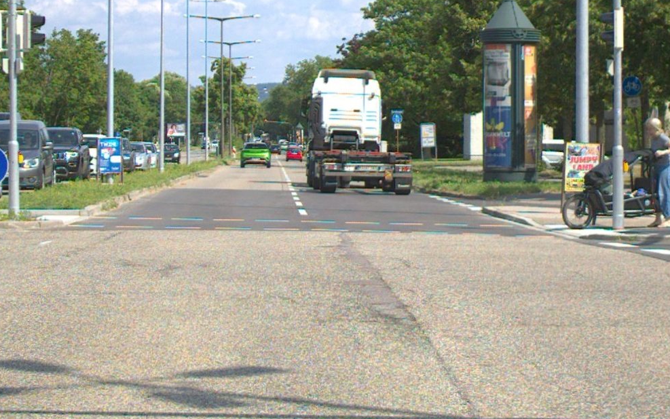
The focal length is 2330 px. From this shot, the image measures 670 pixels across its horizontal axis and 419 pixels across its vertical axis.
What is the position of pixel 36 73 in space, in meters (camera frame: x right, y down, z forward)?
(-4.57, -2.07, 35.48)

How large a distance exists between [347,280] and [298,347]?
5.69m

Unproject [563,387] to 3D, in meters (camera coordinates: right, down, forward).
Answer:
(1.24, 0.96, 12.72)

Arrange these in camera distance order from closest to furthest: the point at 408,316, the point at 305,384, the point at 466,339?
the point at 305,384, the point at 466,339, the point at 408,316

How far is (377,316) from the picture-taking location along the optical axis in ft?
54.2

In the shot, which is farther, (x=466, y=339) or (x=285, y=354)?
(x=466, y=339)

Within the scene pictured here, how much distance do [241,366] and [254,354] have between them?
1.83 ft

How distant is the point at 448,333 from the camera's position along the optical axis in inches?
606

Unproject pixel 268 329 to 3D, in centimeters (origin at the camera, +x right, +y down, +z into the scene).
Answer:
(-45, 79, 1551)

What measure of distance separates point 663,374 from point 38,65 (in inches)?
918

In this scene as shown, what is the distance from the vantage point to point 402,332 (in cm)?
1540

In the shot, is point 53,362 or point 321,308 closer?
point 53,362

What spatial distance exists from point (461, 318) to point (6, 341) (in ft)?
11.3

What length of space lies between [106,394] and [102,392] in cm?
13

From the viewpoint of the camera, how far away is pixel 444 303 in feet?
58.0

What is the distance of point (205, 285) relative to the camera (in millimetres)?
19161

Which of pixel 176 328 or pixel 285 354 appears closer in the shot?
pixel 285 354

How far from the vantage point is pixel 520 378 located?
42.7 feet

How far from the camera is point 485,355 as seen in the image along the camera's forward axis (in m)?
14.2

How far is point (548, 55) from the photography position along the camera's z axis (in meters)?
64.5

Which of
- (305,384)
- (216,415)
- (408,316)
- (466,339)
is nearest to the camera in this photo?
(216,415)

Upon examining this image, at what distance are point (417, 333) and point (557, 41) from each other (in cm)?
6005

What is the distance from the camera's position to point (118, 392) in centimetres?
1210
